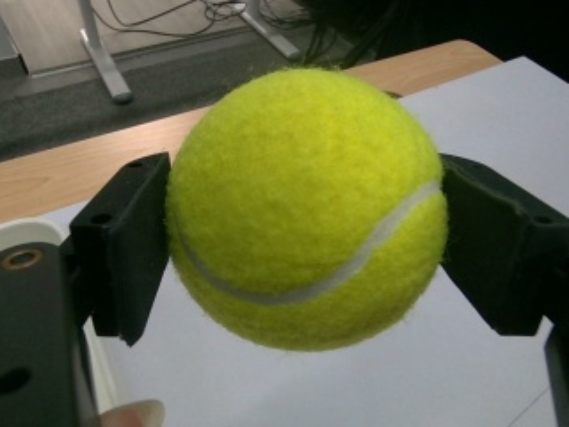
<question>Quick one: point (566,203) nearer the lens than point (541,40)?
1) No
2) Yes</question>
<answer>2</answer>
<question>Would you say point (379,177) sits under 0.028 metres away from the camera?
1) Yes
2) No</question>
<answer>2</answer>
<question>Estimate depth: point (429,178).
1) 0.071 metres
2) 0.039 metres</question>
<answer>1</answer>
